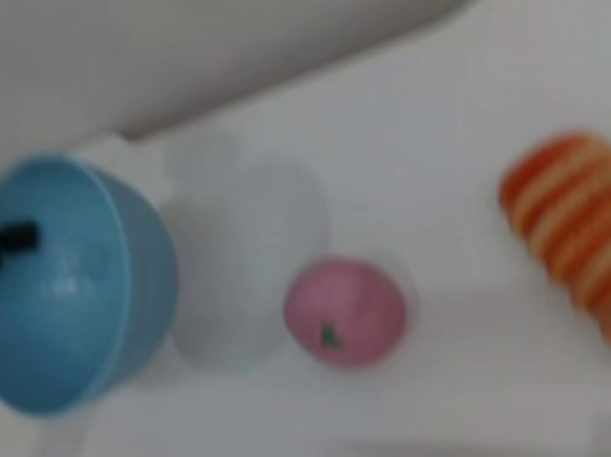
What depth does the camera see the blue bowl at? Reply in plain English.
Roughly 43.5 centimetres.
Would you mind estimating how wide the pink ball is? Reply in plain English.
About 6.3 centimetres across.
Distance, the pink ball at (345, 312) to the blue bowl at (75, 312)? Reply in plain English.
Looks like 19.6 centimetres.
